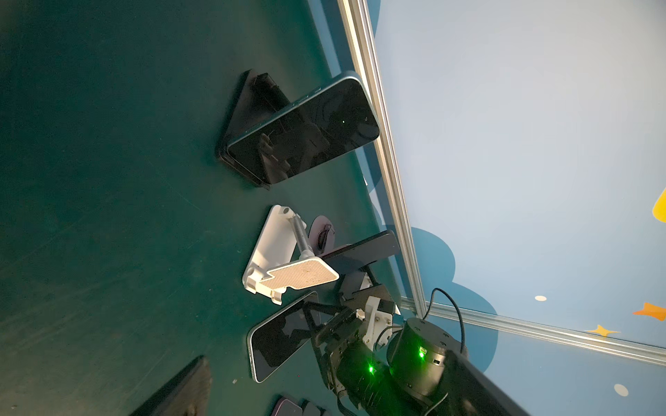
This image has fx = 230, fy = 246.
Query: Work out how much farther point 559,303 lies from the camera than point 159,372 does.
Result: Roughly 16.3 inches
Query: Work out how much farther point 417,221 lies from the camera than point 213,37 does.
Result: Roughly 14.7 inches
Query: What's the range from the camera to point 331,145?
Result: Roughly 9.1 inches
Query: Given 22 inches, is point 229,96 nearer the camera than that?
Result: Yes
Query: How far back from the lens is point 206,133?
Result: Roughly 9.3 inches
